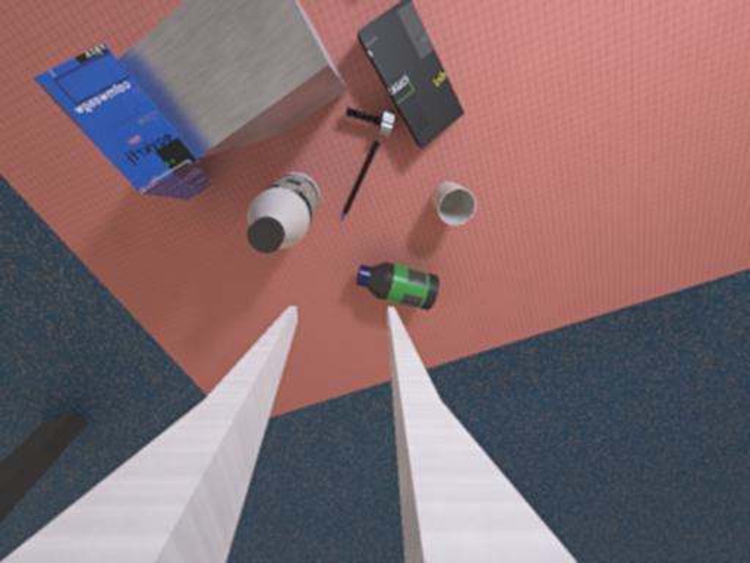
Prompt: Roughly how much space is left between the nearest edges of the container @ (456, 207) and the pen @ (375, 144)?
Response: 4 inches

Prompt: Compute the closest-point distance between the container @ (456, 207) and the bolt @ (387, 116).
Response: 3 inches

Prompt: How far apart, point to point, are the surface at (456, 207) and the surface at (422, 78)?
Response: 6 inches

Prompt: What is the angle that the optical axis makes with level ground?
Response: 62°

